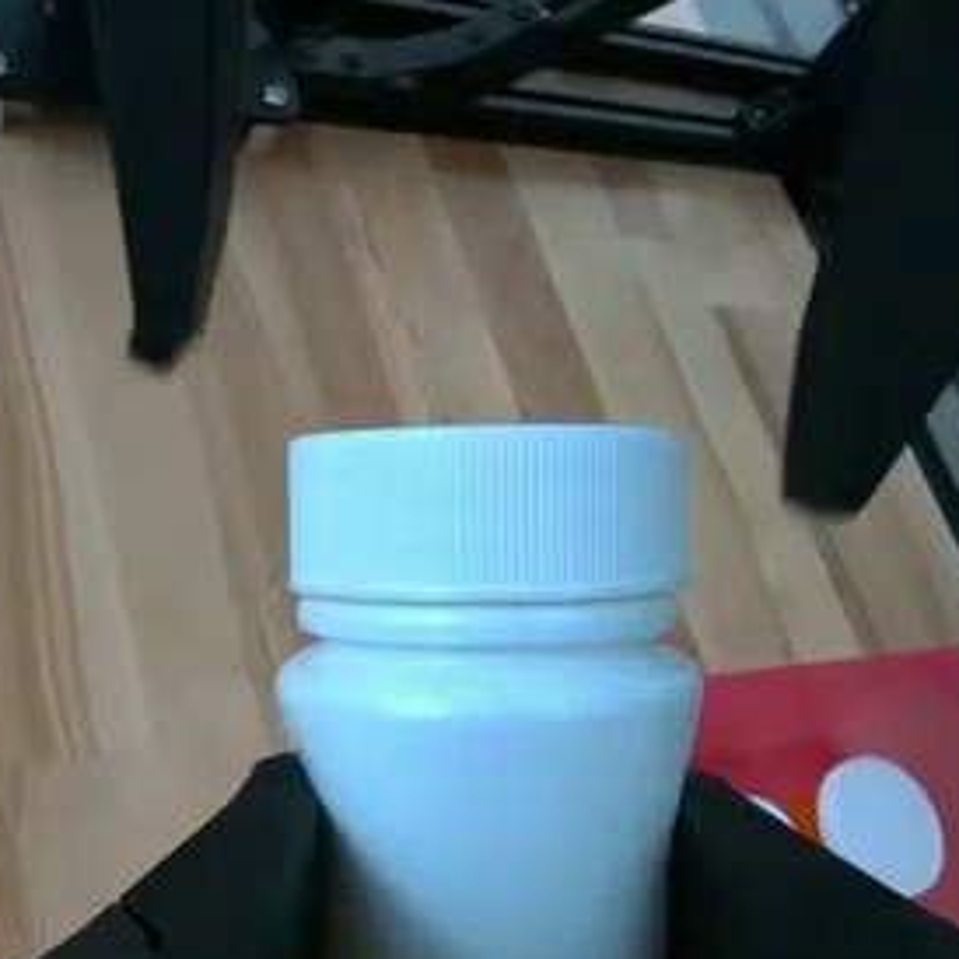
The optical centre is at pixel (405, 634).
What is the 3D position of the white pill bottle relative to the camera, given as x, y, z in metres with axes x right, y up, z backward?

(0.006, -0.005, -0.088)

